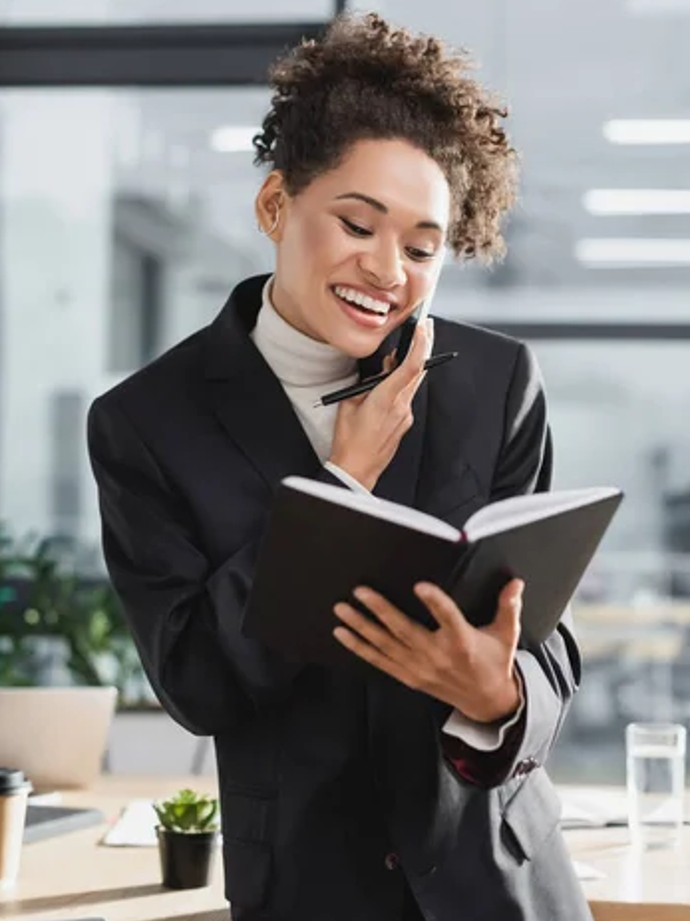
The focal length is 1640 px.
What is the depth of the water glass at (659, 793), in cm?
219.5
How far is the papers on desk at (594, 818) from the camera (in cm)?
232.0
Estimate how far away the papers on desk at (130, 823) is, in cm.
226.6
